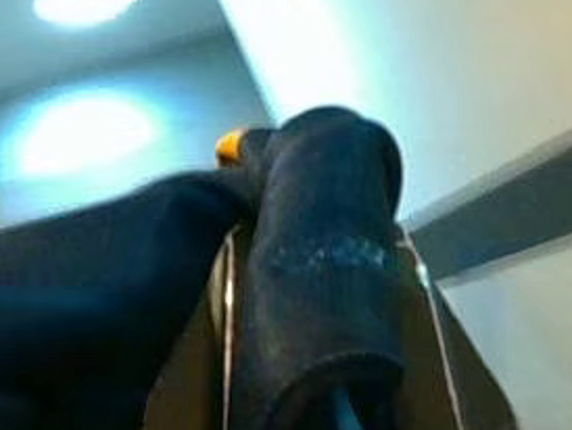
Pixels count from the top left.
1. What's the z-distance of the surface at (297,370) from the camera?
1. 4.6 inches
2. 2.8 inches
2.
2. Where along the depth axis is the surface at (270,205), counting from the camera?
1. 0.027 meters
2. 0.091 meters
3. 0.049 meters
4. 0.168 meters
2.
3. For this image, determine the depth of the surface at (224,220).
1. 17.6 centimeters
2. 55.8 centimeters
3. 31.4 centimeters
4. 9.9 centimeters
4.
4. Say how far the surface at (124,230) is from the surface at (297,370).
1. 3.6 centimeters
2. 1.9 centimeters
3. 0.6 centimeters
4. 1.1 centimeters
1.
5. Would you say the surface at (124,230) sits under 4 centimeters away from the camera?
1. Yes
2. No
2.
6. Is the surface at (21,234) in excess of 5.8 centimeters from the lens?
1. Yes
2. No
1.
